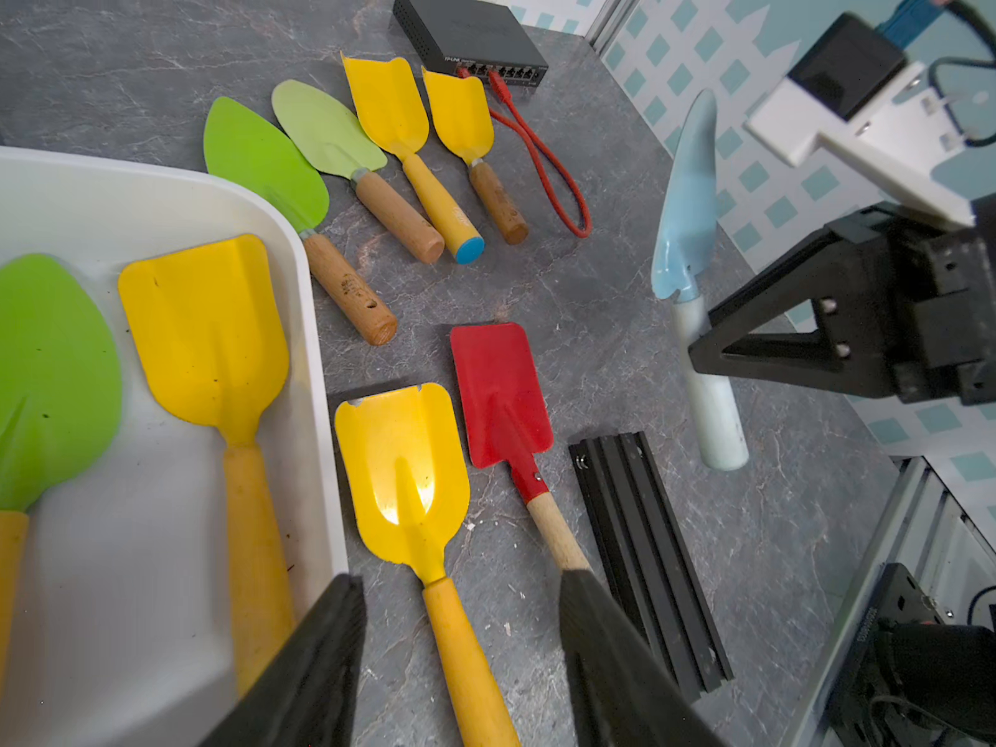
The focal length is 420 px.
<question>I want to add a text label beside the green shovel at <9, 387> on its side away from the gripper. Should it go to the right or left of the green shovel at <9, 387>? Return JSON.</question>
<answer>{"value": "left"}</answer>
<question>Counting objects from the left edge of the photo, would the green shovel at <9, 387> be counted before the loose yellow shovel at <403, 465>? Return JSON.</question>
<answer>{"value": "yes"}</answer>
